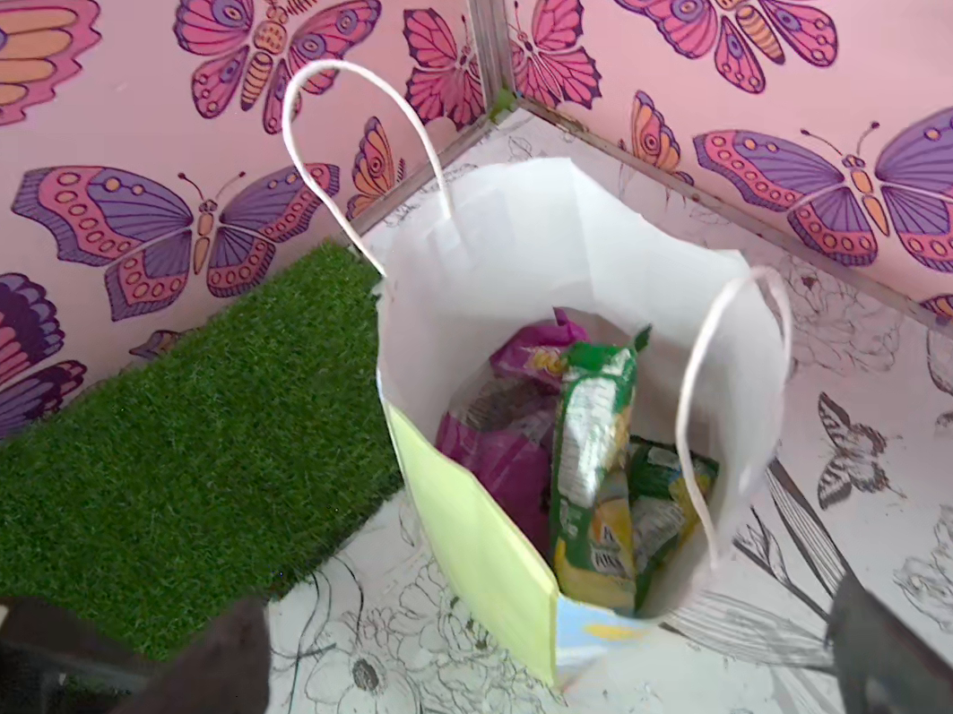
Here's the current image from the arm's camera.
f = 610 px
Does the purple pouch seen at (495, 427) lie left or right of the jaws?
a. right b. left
b. left
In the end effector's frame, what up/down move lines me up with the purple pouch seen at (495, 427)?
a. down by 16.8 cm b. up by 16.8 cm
a. down by 16.8 cm
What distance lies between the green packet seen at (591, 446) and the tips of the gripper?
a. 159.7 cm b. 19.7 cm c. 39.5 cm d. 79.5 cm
b. 19.7 cm
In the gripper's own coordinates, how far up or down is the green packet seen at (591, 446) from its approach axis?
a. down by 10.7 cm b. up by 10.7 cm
a. down by 10.7 cm
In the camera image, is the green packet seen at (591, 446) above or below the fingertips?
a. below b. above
b. above
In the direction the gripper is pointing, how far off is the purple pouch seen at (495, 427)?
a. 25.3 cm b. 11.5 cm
a. 25.3 cm
